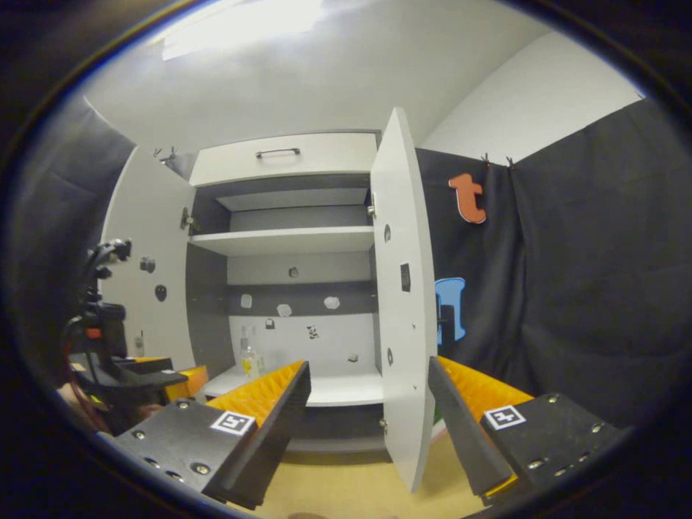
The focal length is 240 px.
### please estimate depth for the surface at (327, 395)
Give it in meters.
0.528 m

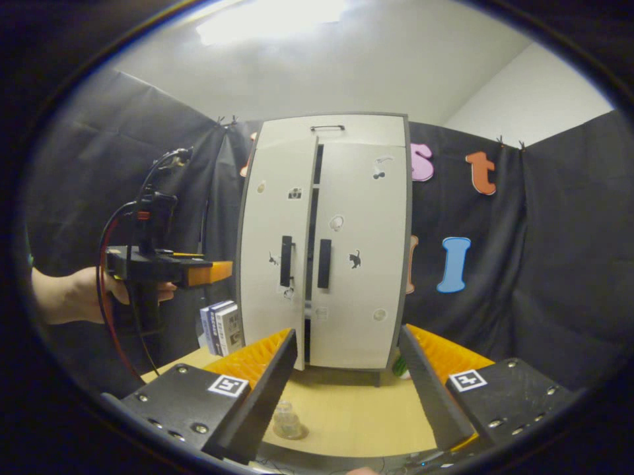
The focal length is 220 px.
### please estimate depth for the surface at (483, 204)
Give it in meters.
0.853 m

